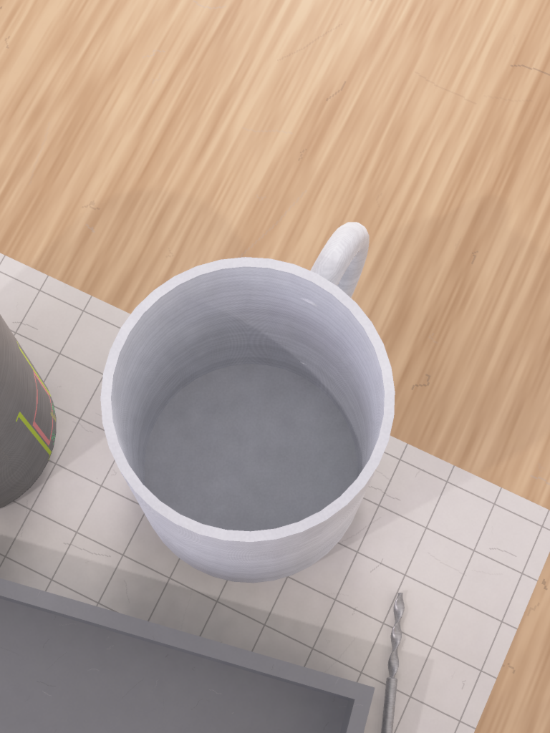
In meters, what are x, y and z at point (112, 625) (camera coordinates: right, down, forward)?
(-0.055, 0.087, 0.410)

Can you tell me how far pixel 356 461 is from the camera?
45.7 centimetres

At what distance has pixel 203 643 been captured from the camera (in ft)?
1.340

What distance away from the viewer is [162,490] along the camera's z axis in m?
0.453

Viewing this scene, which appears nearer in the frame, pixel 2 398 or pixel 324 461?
pixel 2 398

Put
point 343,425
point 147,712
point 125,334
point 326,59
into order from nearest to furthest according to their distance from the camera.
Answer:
point 125,334
point 147,712
point 343,425
point 326,59

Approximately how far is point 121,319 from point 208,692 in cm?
14.5

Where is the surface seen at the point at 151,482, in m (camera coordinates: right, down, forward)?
(-0.046, 0.043, 0.454)

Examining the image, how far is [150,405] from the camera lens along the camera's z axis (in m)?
0.436

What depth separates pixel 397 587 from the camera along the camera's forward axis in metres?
0.449

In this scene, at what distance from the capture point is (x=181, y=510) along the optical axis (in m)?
0.451

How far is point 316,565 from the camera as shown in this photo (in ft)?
1.478

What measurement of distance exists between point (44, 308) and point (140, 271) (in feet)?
0.130

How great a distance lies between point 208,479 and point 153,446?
2.4cm

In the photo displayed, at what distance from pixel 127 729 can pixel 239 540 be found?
12.5cm

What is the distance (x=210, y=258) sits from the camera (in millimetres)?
484

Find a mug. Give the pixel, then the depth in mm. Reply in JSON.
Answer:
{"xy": [251, 409], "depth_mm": 462}

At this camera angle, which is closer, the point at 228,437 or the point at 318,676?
the point at 318,676
